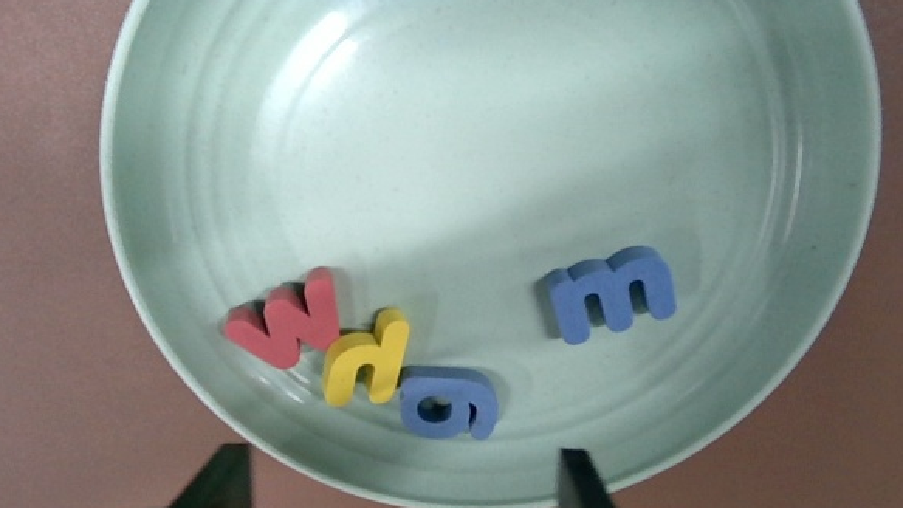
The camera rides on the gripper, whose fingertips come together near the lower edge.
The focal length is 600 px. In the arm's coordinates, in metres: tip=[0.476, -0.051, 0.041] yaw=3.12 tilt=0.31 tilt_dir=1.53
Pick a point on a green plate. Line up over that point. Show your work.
Green plate: at (251, 68)
Where the gripper would land: (412, 401)
Offset right in the image ≈ -0.038 m
Offset up in the image ≈ 0.107 m
Image right, in the arm's axes = (cos(yaw), sin(yaw)) = (cos(3.12), sin(3.12)) = (-1.000, 0.022)
Image up, in the arm's axes = (-sin(yaw), cos(yaw)) = (-0.022, -1.000)
Move = offset right * image right + offset up * image up = -0.038 * (-1.000, 0.022) + 0.107 * (-0.022, -1.000) = (0.036, -0.108) m
New position = tip + move = (0.476, -0.051) + (0.036, -0.108) = (0.512, -0.159) m
Distance to move = sqrt(0.036^2 + (-0.108)^2) = 0.114 m
Lined up before moving (within 0.02 m)? 0.114 >= 0.02, so no
